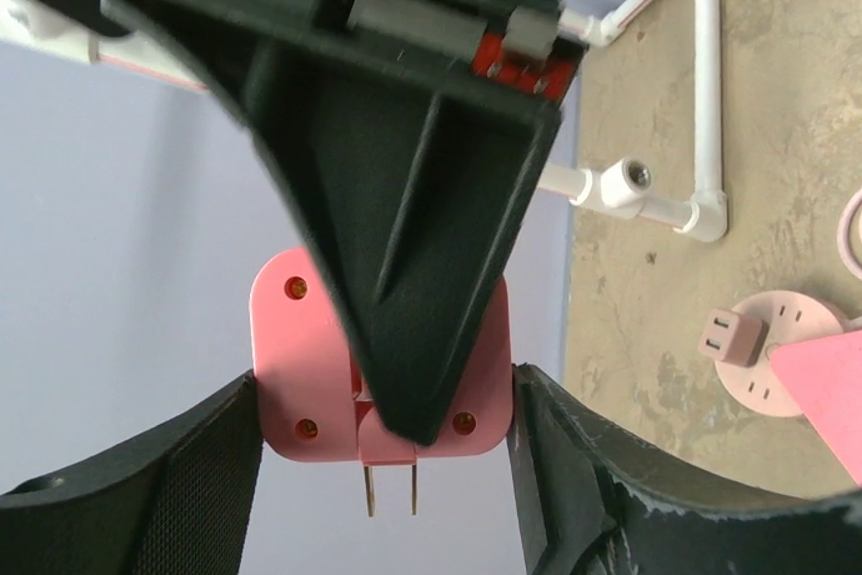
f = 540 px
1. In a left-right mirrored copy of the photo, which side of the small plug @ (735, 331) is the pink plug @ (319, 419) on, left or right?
right
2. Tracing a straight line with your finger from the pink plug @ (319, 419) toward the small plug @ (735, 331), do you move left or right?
right
